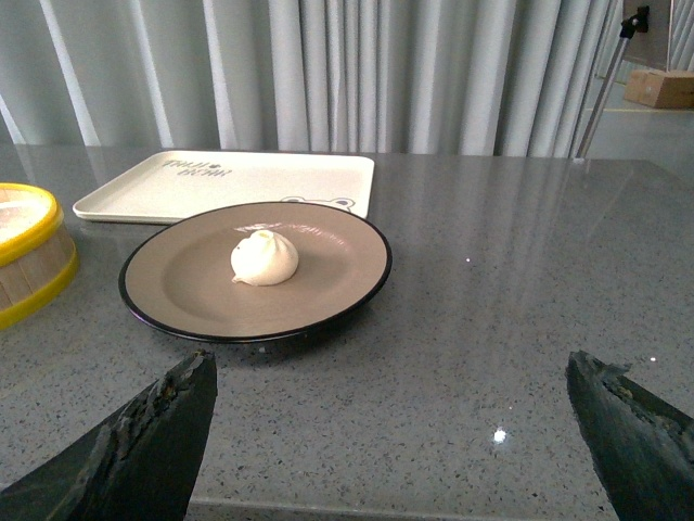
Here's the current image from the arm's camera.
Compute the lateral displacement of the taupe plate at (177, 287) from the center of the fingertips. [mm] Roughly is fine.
151 mm to the left.

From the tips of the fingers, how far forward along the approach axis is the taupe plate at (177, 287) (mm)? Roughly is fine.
227 mm.

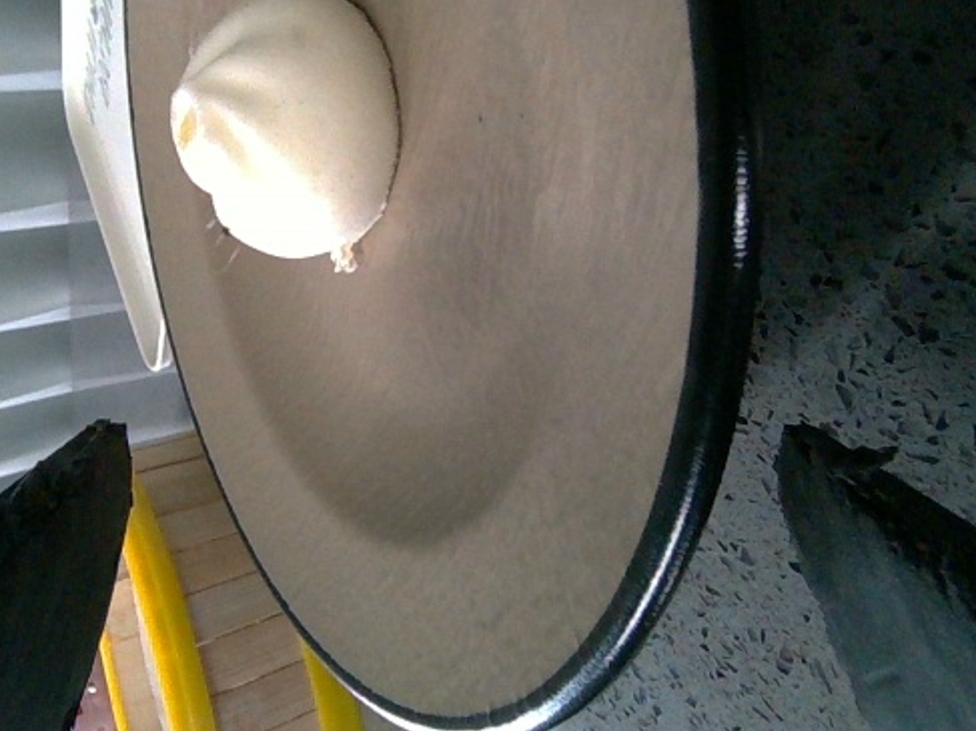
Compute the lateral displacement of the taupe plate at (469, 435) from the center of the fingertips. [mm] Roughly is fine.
11 mm to the right.

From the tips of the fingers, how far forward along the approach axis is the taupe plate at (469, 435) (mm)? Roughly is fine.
40 mm.

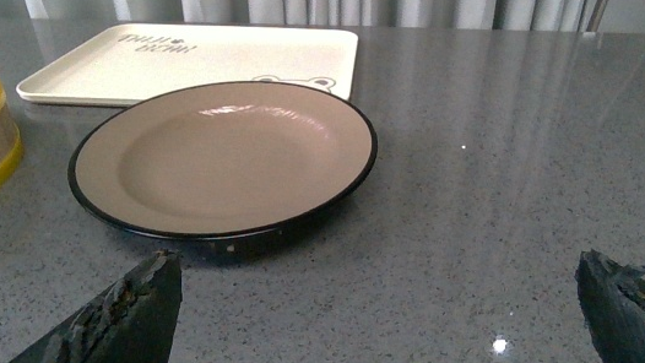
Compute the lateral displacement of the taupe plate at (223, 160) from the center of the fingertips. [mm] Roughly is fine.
96 mm to the left.

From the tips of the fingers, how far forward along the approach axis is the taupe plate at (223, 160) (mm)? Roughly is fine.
271 mm.

